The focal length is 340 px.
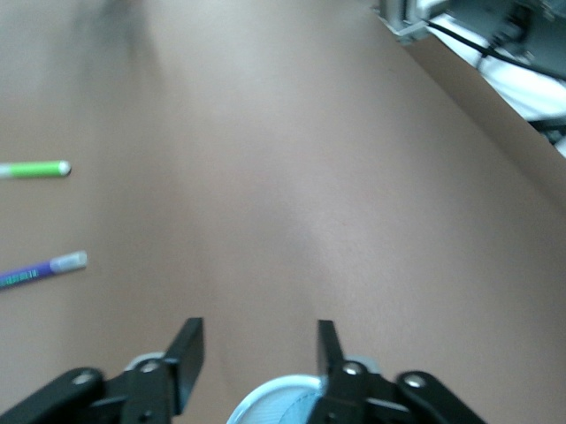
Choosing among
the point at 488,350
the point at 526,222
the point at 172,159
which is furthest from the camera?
the point at 172,159

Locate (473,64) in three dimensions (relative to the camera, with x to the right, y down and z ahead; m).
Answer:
(0.213, -0.170, 0.384)

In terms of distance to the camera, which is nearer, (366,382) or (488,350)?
(366,382)

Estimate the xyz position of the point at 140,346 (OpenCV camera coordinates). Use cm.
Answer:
(-13.4, 12.4, 31.5)

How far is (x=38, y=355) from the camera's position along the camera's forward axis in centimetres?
33.6

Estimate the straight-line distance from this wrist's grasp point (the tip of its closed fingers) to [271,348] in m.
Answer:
0.133

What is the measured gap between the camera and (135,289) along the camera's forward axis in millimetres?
345

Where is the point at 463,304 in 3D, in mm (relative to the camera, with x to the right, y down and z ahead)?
(140, 71, 266)

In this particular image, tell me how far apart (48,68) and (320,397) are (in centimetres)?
75.6

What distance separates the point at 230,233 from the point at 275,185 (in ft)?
0.230

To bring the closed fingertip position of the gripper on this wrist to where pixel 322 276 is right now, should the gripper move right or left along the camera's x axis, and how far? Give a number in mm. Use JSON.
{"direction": "right", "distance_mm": 44}

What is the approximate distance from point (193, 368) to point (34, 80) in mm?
696

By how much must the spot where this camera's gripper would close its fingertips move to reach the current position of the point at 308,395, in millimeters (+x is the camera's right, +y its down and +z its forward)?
(24, 44, 30)

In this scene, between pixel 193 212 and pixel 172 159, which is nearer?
pixel 193 212

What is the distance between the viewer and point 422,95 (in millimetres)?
377

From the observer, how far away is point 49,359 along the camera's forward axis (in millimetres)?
331

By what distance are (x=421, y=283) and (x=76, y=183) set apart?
43.1cm

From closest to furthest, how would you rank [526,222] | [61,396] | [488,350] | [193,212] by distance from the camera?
[61,396], [488,350], [526,222], [193,212]

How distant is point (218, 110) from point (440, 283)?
33.3cm

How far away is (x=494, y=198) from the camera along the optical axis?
0.301m

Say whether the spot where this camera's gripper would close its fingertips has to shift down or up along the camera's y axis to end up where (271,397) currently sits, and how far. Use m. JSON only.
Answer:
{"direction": "down", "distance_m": 0.047}

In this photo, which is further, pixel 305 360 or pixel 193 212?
pixel 193 212

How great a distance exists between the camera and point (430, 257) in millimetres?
290

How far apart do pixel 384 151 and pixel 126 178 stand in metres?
0.311

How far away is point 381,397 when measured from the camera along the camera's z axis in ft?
0.349

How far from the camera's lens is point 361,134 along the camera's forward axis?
0.371 metres

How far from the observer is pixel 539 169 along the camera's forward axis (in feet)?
0.998
